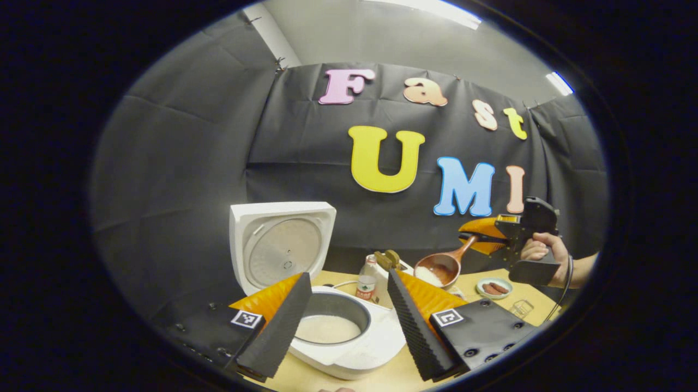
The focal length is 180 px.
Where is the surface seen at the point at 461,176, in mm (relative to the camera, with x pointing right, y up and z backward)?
(584, 144, -761)

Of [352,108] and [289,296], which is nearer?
[289,296]

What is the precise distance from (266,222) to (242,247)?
6.7 centimetres

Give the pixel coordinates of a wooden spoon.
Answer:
[439,268]

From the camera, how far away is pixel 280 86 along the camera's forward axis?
79.2cm

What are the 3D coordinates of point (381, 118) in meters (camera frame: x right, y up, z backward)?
(0.168, 0.470, -0.777)

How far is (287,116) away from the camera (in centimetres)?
80.1

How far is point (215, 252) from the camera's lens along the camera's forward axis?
56.2cm

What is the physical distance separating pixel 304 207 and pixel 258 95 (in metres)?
0.889

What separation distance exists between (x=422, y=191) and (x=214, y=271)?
3.482 feet

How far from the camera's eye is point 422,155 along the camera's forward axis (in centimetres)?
77.4

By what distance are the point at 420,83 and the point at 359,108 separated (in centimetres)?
45.3

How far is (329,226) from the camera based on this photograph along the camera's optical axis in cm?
44.7

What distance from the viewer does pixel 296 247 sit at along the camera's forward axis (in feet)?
1.237

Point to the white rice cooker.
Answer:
[354, 348]

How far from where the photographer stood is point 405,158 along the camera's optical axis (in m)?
0.774

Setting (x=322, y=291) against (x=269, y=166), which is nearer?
(x=322, y=291)

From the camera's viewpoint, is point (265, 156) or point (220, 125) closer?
point (220, 125)

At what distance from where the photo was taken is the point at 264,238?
11.32 inches
